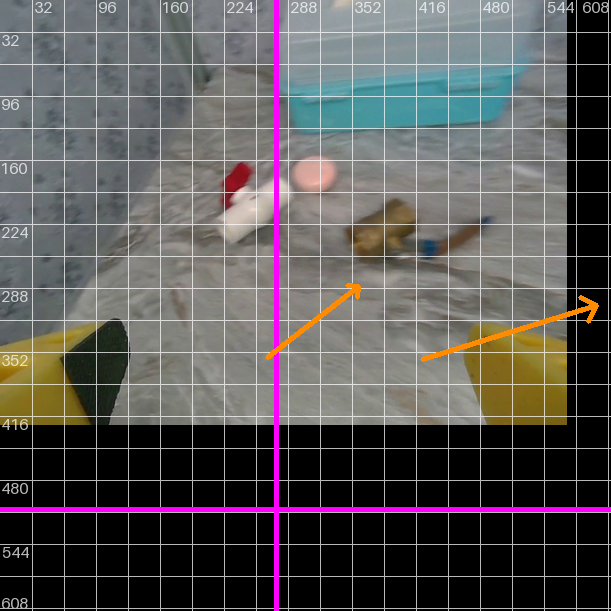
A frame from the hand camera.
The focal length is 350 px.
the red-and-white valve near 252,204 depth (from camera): 13.4 inches
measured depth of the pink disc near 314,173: 14.9 inches
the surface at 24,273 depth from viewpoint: 13.9 inches
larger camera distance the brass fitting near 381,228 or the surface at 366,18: the surface at 366,18
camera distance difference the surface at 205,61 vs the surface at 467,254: 12.6 inches
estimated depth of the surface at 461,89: 14.6 inches
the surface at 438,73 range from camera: 14.2 inches
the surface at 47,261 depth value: 14.9 inches
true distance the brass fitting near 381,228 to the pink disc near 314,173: 4.3 inches
